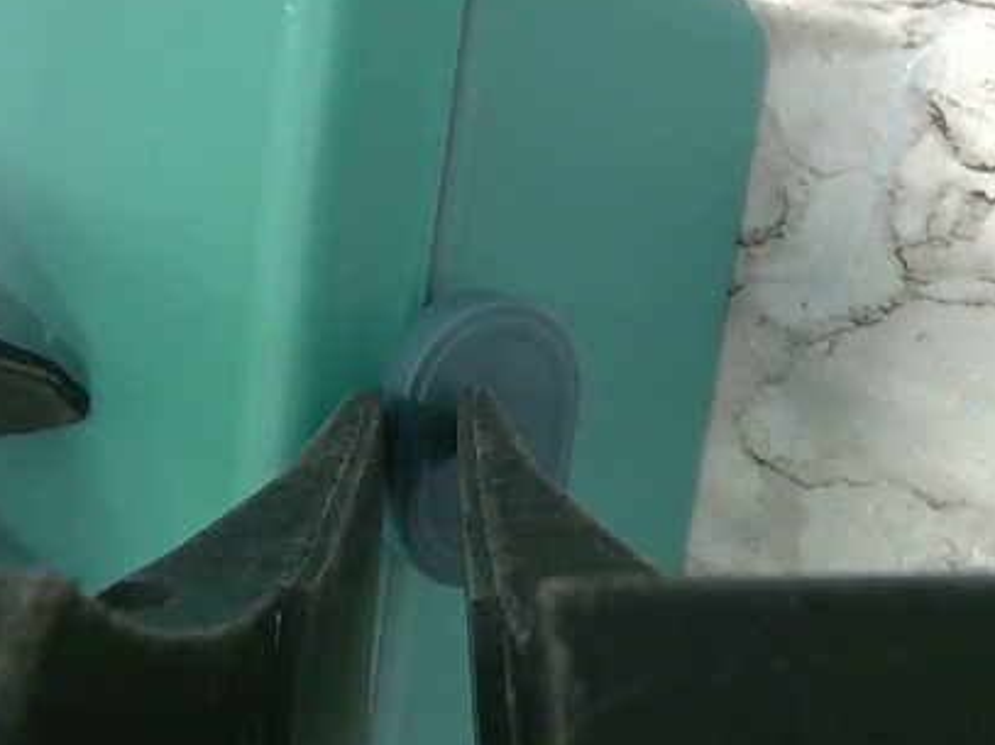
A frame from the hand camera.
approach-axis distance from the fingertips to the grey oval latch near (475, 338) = 1.0 centimetres
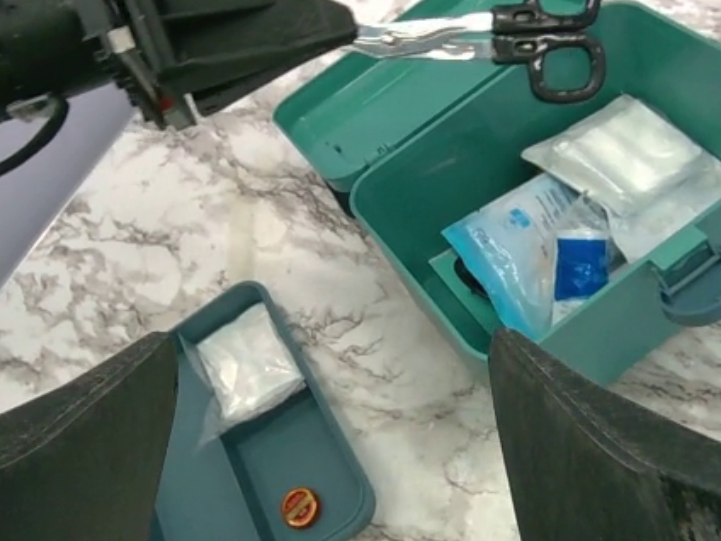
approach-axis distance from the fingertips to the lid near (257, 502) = 8.6 centimetres
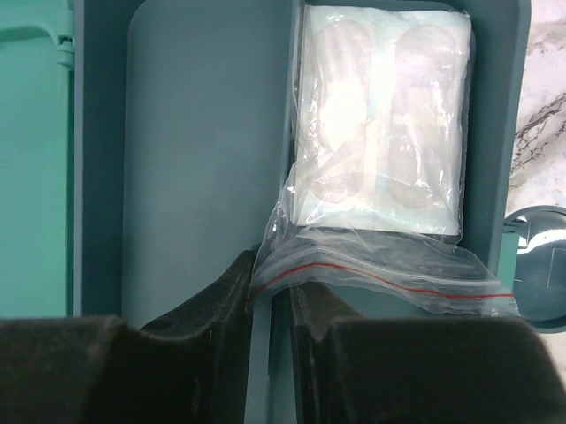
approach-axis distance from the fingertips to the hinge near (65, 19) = 5.7 centimetres
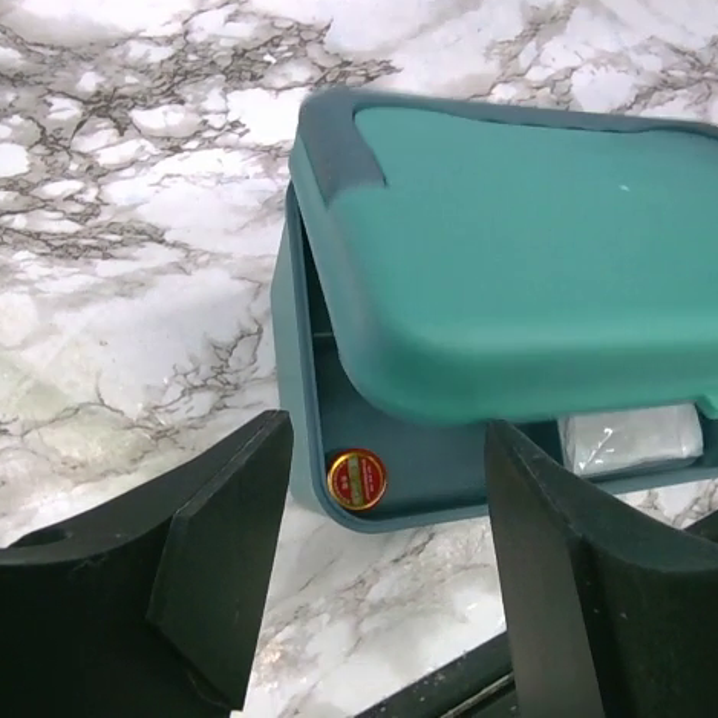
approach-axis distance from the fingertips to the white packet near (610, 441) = 6.4 centimetres
